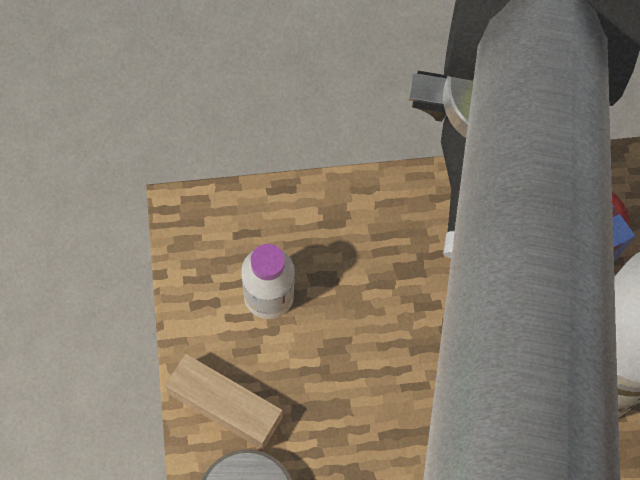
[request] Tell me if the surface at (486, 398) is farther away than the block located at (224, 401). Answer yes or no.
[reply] no
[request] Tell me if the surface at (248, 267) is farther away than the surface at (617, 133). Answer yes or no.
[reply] no
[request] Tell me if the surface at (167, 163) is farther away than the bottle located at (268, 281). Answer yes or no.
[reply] yes
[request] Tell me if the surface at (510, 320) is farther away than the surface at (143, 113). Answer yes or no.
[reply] no
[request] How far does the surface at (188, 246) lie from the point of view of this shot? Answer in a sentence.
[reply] The distance between the lens and the surface at (188, 246) is 105.5 cm.
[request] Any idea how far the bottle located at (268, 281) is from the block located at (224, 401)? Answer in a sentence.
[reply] The direct distance between the bottle located at (268, 281) and the block located at (224, 401) works out to 11.5 cm.
